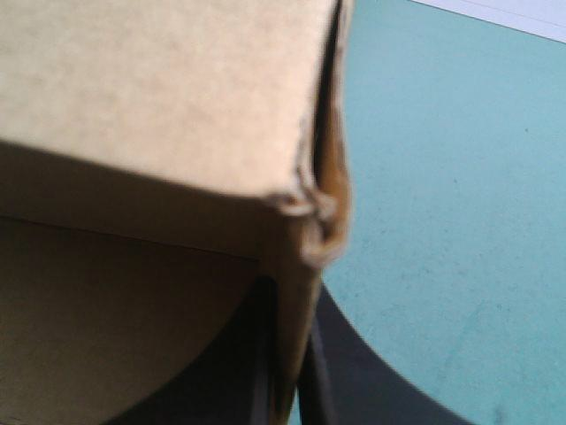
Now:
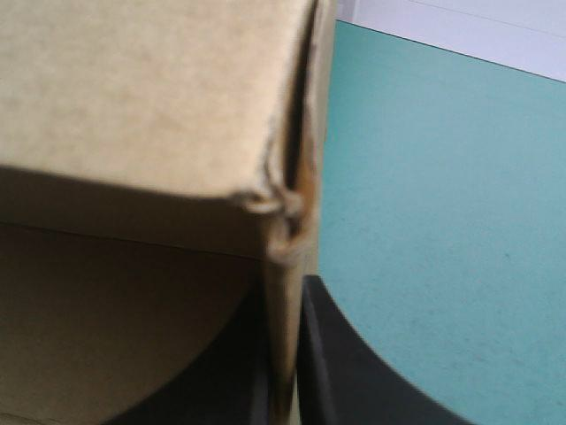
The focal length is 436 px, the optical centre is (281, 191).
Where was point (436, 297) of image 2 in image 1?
[393, 222]
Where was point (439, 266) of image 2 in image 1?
[396, 195]
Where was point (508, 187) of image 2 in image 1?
[462, 124]
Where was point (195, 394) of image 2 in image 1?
on the gripper
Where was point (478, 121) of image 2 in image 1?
[433, 66]
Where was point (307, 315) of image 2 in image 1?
on the gripper
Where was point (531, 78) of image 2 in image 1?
[484, 28]
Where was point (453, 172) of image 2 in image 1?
[410, 111]
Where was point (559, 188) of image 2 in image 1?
[508, 125]
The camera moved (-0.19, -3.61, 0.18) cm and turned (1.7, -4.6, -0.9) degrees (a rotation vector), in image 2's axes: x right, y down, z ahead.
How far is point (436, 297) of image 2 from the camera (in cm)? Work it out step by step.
Same point in image 1: (393, 222)
Lens distortion: small
With the camera's turn undone = (393, 222) rotated by (-1.7, 4.6, 0.9) degrees = (431, 238)
Shift in y = 238 − 297 = -59 px
Pixels from centre = 238 − 191 = 47 px
Depth = (focal length × move down − pixels from centre × move ahead) ÷ shift = (436 × (-3.61) − 47 × 0.18) ÷ (-59) = (-1573.96 − 8.46) ÷ (-59) = -1582.42 ÷ (-59) = 26.8 cm
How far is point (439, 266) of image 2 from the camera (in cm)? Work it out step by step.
Same point in image 1: (396, 195)
Lens distortion: small
With the camera's turn undone = (396, 195) rotated by (-1.7, 4.6, 0.9) degrees = (434, 210)
Shift in y = 210 − 266 = -56 px
Pixels from centre = 210 − 191 = 19 px
Depth = (focal length × move down − pixels from centre × move ahead) ÷ shift = (436 × (-3.61) − 19 × 0.18) ÷ (-56) = (-1573.96 − 3.42) ÷ (-56) = -1577.38 ÷ (-56) = 28.2 cm
